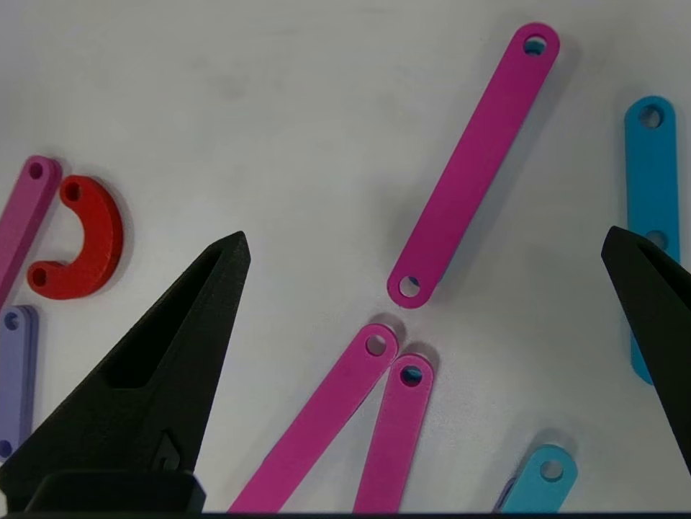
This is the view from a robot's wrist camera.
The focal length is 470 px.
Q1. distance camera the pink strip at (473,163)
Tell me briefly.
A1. Relative to the camera, the pink strip at (473,163) sits at a depth of 7.7 inches.

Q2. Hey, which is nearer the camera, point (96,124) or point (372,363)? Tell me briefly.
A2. From the camera's viewpoint, the closer of point (96,124) and point (372,363) is point (372,363).

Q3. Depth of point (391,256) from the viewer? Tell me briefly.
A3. The estimated depth of point (391,256) from the camera is 8.5 inches.

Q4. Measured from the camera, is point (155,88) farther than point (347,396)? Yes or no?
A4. yes

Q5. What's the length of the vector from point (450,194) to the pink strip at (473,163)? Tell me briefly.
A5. Point (450,194) and the pink strip at (473,163) sit about 0.6 inches from each other.

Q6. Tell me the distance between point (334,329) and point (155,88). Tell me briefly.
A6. Measured in 3D, the distance from point (334,329) to point (155,88) is 6.1 inches.

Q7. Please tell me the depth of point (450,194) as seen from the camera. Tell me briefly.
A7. The estimated depth of point (450,194) from the camera is 7.8 inches.

